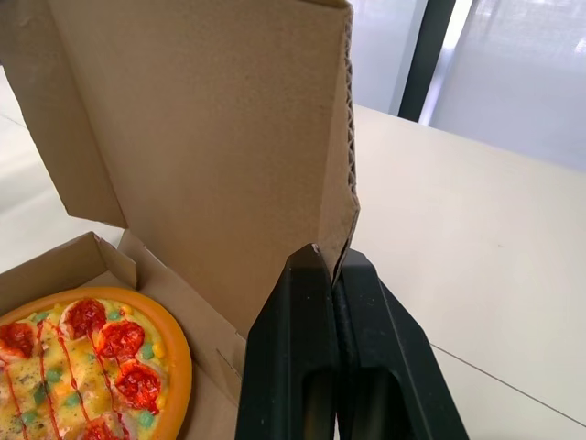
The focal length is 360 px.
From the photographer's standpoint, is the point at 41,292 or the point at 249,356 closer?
the point at 249,356

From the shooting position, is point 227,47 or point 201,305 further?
point 201,305

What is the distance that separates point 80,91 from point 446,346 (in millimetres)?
314

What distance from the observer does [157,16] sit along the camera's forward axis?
0.132m

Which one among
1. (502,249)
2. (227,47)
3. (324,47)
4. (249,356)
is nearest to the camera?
(249,356)

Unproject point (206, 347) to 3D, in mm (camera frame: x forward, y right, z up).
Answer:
(242, -59, -87)

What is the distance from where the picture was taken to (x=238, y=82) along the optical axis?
0.117 m

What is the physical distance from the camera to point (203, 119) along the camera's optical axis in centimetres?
14.2

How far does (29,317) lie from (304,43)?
27.3 cm

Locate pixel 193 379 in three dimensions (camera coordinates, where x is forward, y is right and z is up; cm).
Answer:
(23.9, -6.7, -10.7)

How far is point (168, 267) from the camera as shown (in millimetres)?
276

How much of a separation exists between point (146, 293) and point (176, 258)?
0.048m

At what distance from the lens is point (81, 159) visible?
0.841 ft

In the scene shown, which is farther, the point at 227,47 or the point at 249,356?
the point at 227,47

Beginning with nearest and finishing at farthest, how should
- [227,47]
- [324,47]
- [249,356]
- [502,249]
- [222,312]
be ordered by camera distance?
[249,356] → [324,47] → [227,47] → [222,312] → [502,249]

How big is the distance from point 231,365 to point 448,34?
714mm

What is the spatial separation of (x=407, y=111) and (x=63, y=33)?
0.713 meters

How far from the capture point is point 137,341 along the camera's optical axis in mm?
240

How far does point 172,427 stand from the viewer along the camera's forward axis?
0.205 meters

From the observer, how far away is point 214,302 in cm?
24.2

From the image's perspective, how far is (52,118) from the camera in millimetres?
240

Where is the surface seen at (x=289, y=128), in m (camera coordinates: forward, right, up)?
(0.110, -0.001, 0.028)

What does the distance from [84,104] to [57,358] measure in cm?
16.5
